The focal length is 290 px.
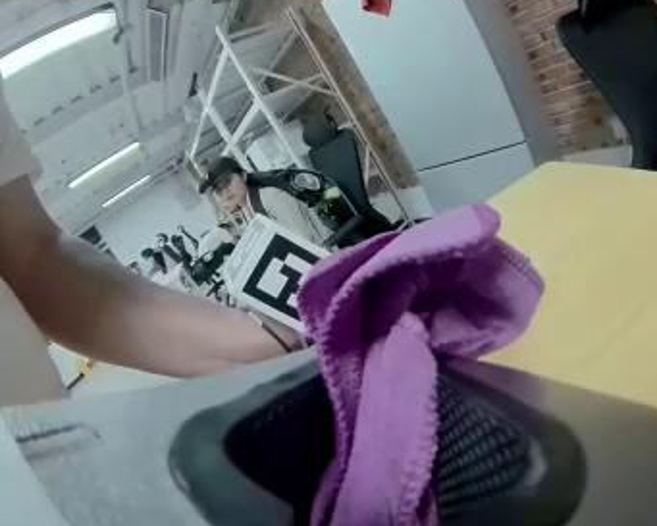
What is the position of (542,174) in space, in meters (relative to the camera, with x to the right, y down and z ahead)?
(0.444, -0.174, 0.488)

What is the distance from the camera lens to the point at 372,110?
1.84 meters

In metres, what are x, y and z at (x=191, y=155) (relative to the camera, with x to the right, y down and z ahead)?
(-1.865, -1.375, 3.606)

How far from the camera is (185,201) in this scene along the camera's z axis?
5.16m

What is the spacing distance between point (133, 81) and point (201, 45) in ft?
3.19

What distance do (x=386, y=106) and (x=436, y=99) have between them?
23.9 centimetres

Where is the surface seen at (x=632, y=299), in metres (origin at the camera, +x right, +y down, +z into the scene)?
(0.294, 0.051, 0.199)

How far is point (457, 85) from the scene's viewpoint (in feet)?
2.56

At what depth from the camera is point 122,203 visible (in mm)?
4676

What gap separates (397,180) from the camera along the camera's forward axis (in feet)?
7.05

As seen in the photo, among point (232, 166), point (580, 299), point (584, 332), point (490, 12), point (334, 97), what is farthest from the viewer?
point (334, 97)

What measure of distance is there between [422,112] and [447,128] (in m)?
0.11

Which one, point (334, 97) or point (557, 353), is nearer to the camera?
point (557, 353)

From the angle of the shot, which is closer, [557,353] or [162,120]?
[557,353]

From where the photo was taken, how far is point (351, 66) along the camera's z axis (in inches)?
66.76

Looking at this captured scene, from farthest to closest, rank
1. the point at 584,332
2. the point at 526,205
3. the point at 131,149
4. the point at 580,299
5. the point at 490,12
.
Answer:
the point at 131,149 → the point at 490,12 → the point at 526,205 → the point at 580,299 → the point at 584,332

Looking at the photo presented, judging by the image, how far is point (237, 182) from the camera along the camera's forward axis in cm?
124.7

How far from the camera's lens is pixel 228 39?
1453 millimetres

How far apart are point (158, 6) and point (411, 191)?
2516 mm

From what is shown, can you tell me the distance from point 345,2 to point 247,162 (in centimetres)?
185.0

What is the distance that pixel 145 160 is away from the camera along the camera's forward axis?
4.52 metres

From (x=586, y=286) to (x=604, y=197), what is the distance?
0.665 ft

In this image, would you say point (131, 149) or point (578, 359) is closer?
point (578, 359)
